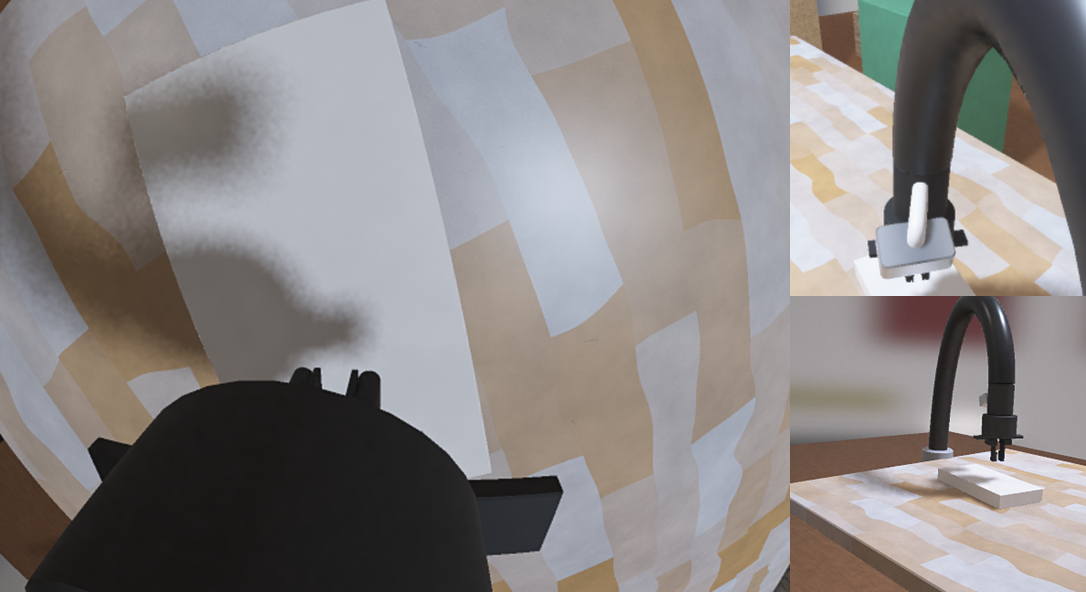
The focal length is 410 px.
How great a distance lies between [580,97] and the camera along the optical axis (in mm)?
153

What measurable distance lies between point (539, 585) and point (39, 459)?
0.441 metres

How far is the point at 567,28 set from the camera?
0.468 ft

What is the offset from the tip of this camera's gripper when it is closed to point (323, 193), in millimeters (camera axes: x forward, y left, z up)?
(19, 8, 66)

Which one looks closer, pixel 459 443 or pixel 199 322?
pixel 199 322

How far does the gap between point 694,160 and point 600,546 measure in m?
0.287

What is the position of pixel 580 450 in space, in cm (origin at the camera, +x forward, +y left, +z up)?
(21.7, -11.2, -9.4)

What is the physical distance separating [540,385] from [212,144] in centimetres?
19.0

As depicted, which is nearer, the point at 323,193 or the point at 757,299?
the point at 323,193

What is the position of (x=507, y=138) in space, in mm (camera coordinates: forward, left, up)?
(161, -48, 68)

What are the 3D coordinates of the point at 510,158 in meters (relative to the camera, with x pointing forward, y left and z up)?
(0.163, -0.050, 0.059)

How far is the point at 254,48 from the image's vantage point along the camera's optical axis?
0.403 ft

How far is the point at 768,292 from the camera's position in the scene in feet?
0.603

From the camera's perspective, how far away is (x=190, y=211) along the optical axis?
0.143 meters

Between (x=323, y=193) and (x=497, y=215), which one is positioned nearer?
(x=323, y=193)

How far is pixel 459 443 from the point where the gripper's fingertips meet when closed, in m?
0.083

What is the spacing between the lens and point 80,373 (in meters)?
0.200

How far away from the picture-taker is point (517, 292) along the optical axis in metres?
0.184

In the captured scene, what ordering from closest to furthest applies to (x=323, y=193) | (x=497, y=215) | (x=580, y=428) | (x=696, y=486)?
1. (x=323, y=193)
2. (x=497, y=215)
3. (x=580, y=428)
4. (x=696, y=486)

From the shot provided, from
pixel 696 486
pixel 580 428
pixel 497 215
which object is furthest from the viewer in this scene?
pixel 696 486

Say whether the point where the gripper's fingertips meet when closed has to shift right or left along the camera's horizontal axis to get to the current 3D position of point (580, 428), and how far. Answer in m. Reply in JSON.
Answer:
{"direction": "right", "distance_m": 0.126}

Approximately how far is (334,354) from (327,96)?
0.327ft

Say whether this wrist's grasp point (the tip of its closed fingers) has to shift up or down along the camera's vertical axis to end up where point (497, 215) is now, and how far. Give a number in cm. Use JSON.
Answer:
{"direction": "up", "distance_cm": 6.5}

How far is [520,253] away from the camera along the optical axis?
177 mm

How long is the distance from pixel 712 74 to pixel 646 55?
0.046 m

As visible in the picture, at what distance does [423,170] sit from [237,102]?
0.074m

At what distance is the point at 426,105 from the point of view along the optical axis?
0.156 meters
